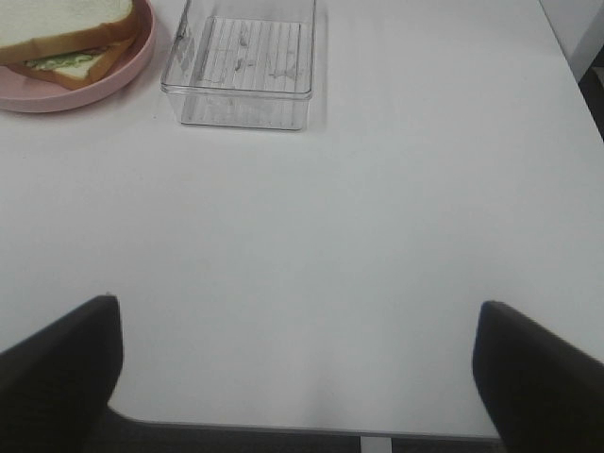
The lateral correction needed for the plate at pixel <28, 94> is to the left.
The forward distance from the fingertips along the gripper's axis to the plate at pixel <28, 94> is 37 centimeters.
